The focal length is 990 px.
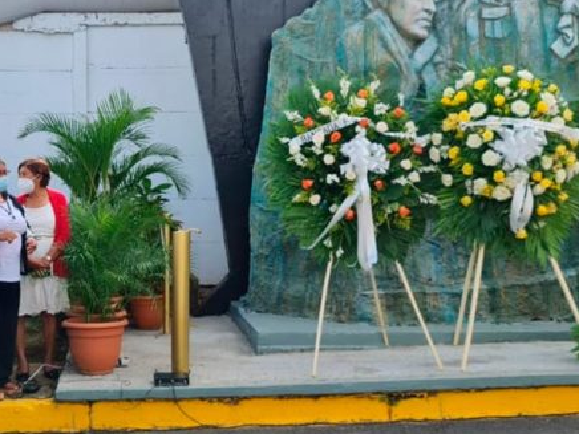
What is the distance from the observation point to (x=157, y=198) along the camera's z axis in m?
9.81

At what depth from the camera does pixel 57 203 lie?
743 centimetres

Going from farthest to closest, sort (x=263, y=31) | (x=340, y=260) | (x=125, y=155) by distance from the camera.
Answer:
(x=125, y=155)
(x=263, y=31)
(x=340, y=260)

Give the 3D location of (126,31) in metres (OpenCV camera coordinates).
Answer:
(-1.86, -2.13, 11.26)

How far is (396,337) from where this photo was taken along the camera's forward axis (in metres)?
8.12

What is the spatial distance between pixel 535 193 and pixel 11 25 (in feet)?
23.6

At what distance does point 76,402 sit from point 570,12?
17.7 ft

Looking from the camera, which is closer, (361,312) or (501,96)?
(501,96)

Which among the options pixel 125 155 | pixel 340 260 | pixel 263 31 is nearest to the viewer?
pixel 340 260

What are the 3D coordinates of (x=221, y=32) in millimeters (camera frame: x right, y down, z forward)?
(-632, -1702, 9108)

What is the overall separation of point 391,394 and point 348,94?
2165 mm

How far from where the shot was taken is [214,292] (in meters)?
9.87

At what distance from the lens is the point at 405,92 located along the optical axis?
339 inches

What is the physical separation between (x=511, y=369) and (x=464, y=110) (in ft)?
6.03

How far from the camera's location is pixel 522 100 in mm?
6924

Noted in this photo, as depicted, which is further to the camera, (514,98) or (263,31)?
(263,31)

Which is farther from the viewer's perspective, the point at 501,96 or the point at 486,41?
the point at 486,41

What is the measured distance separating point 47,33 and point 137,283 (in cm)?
505

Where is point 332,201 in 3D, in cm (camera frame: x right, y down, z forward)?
(31, -11, 711)

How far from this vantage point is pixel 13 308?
6707 millimetres

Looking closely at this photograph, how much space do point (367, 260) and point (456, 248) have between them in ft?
6.21

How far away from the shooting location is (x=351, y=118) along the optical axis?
6.98 meters

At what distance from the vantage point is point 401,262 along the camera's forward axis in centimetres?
774
